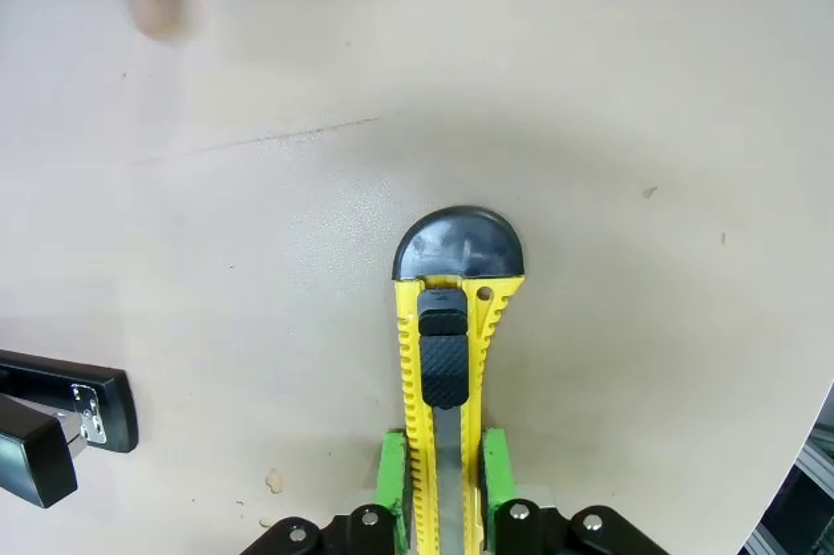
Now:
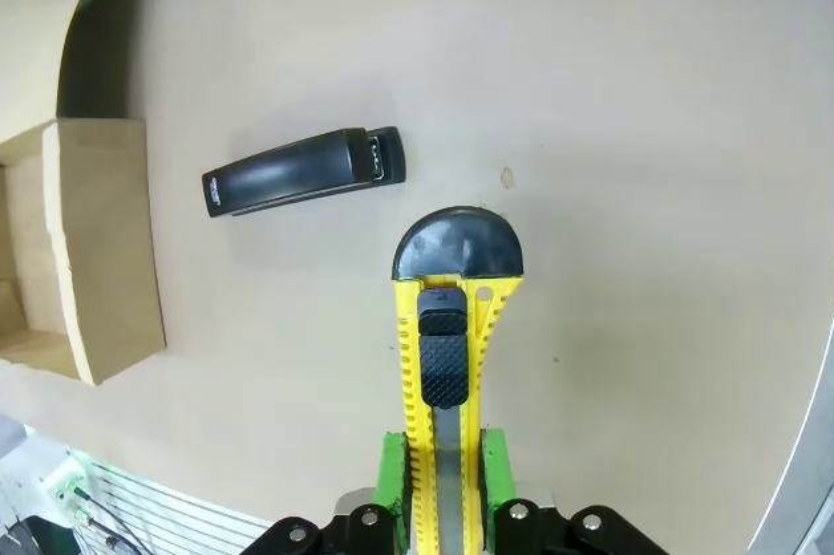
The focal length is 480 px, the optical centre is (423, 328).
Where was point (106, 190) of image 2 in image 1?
out of view
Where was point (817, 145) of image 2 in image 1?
[745, 474]
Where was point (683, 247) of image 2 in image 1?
out of view
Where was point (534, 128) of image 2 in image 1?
[328, 430]
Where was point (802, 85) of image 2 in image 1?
[764, 400]
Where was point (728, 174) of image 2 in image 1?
hidden
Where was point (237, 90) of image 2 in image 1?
out of view
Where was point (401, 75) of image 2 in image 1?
[139, 293]
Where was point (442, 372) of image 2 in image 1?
moved
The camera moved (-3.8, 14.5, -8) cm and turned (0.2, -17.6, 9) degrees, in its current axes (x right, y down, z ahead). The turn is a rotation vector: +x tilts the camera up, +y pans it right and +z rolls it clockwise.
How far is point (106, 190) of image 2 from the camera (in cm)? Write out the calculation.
Same point in image 1: out of view, so can't triangulate
Depth by eye ≈ 27.2 cm
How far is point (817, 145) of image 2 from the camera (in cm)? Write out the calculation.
Same point in image 1: (745, 474)
Lens distortion: too large to triangulate
Depth by eye ≈ 19.7 cm
